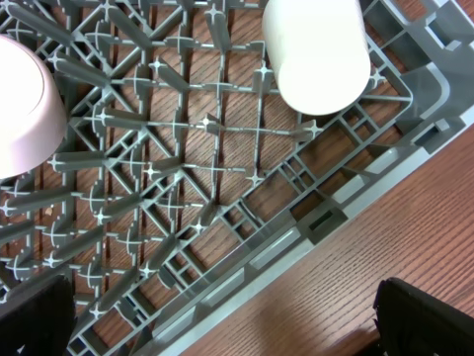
Give the lateral move that would center the gripper on the grey dish rack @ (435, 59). Something like 15.3 cm to the right.
What forward advance puts the fingertips level with the grey dish rack? Approx. 17.6 cm.
In the wrist camera's image, what's the vertical gap between the grey dish rack and the gripper's pointing direction? Nudge it 5.3 cm up.
